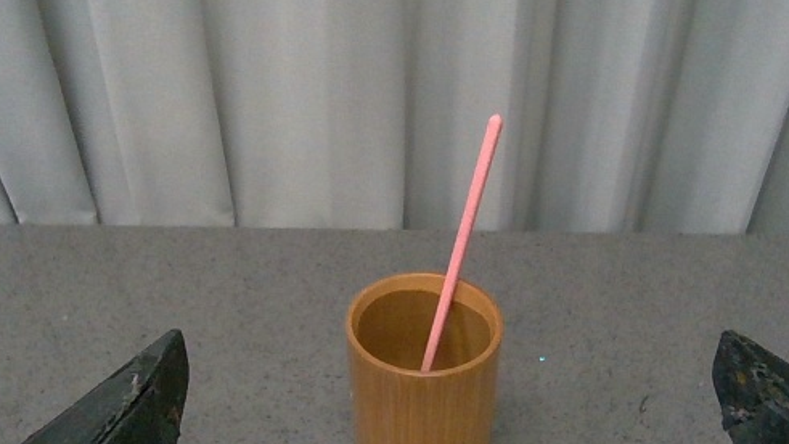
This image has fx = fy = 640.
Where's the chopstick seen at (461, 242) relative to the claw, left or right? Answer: right
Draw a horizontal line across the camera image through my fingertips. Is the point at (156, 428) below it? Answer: yes
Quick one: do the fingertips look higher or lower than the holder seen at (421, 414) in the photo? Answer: higher
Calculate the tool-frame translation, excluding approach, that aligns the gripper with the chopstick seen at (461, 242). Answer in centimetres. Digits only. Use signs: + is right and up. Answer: 3.3, -12.7
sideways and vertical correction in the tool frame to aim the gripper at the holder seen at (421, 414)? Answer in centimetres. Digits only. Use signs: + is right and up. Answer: 0.9, -18.1
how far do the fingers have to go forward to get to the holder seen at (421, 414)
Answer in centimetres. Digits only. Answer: 14.8
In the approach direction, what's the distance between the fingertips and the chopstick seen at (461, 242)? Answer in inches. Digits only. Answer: 8.8
